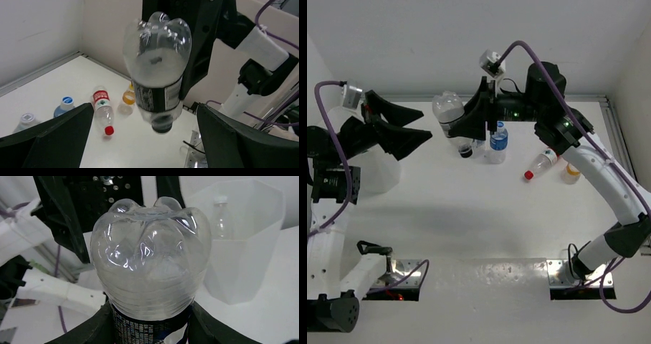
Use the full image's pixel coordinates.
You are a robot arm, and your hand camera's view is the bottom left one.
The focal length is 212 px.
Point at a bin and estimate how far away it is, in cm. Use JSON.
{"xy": [244, 266], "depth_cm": 45.7}
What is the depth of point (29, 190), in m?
0.668
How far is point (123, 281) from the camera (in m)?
0.088
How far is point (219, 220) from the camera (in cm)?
57.0
